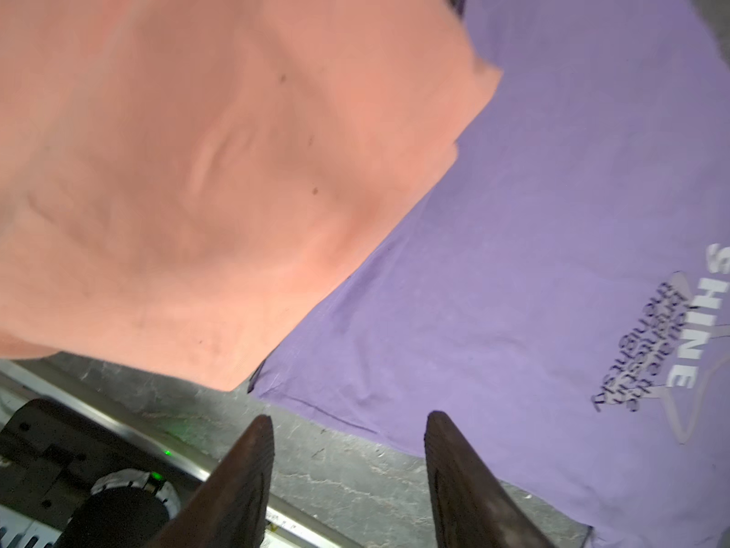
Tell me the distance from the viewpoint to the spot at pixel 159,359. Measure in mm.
The distance from the camera to the spot at pixel 159,359 is 136 mm.
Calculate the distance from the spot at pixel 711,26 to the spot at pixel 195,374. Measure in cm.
The vector from the spot at pixel 711,26 to the spot at pixel 195,374 has a length of 47.4 cm.
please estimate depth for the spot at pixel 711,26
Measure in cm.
The spot at pixel 711,26 sits 27.2 cm from the camera.
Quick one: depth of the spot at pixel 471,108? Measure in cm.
The depth of the spot at pixel 471,108 is 15.6 cm.
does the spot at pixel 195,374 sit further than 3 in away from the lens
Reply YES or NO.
YES
